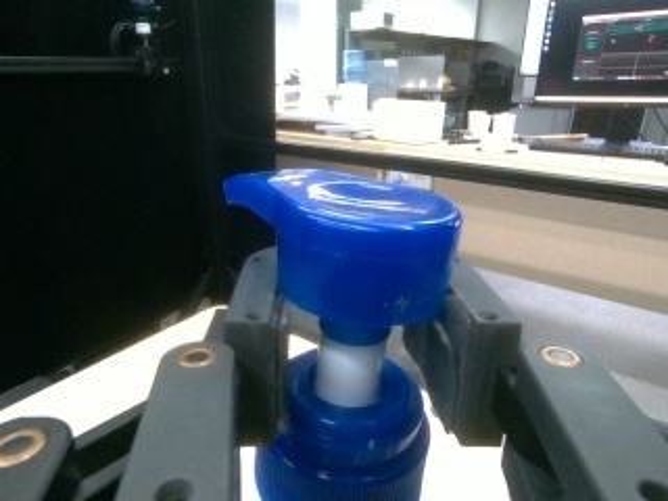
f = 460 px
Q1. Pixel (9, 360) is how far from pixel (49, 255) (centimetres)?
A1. 33.0

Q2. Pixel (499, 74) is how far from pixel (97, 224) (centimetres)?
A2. 466.1

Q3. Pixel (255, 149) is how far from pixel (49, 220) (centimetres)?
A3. 66.3

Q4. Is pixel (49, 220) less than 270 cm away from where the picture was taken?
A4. Yes

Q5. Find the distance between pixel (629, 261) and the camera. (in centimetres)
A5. 139.8

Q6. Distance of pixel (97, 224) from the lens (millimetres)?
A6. 1388

